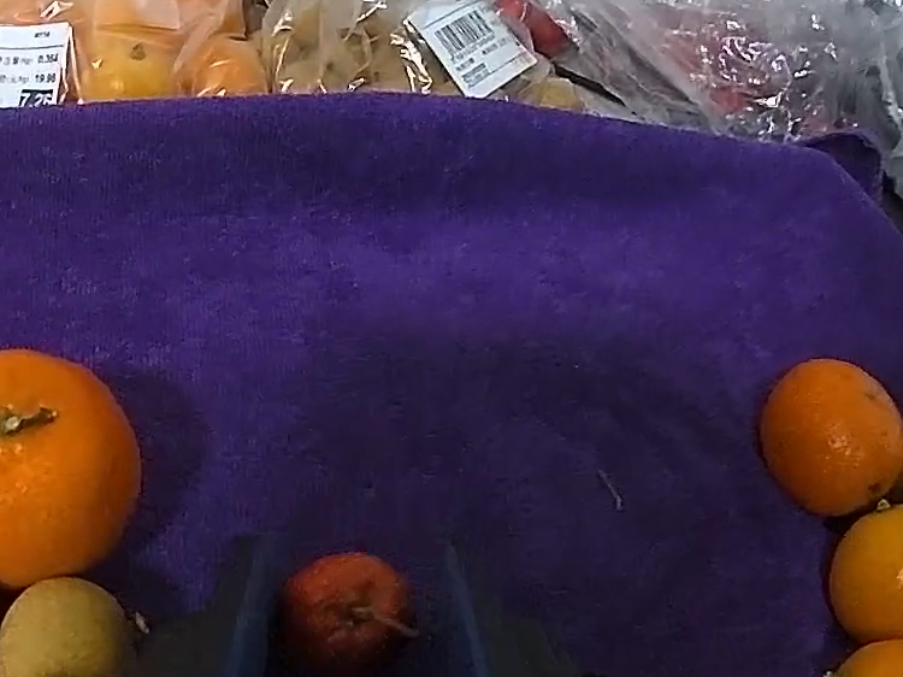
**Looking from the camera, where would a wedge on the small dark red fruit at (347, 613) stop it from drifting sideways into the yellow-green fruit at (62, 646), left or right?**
left

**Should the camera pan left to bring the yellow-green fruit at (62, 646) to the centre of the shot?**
yes

